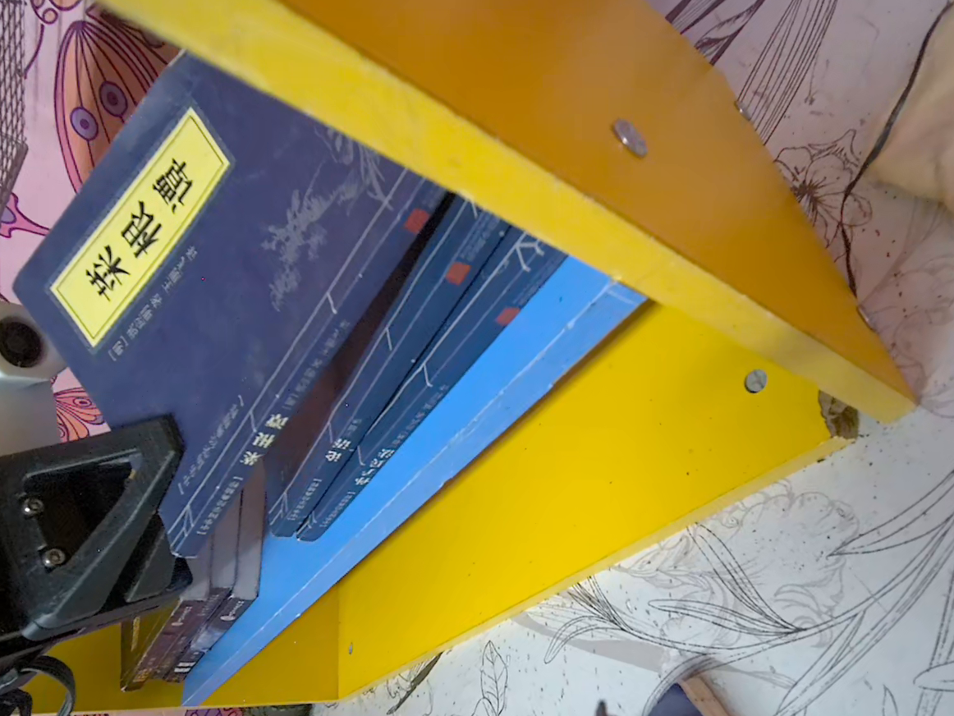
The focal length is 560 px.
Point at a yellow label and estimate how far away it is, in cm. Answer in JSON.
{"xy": [106, 276], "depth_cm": 21.6}
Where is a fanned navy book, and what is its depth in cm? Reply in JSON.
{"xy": [216, 259], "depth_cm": 19.9}
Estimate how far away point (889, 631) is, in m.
0.189
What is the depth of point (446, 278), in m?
0.152
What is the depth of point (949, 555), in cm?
17.9
